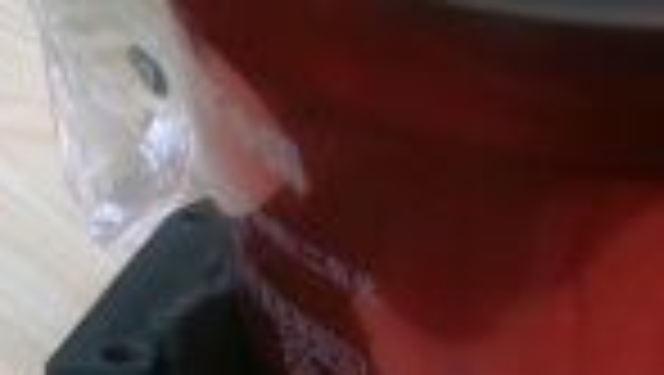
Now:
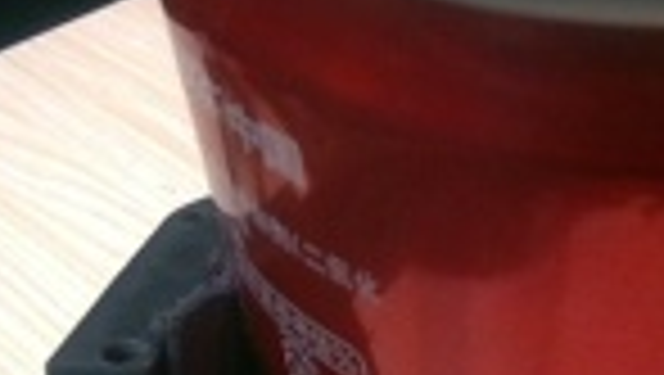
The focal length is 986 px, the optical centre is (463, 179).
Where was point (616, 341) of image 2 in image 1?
moved
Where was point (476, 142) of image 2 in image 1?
on the gripper
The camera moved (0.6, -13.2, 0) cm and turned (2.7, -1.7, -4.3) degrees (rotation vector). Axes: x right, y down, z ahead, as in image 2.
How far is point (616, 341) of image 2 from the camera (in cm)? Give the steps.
Match in image 1: it moved, so can't triangulate
Depth ~ 5.8 cm
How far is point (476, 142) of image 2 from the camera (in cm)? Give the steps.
Match in image 1: it moves with the camera, so can't triangulate
Depth ~ 5.0 cm
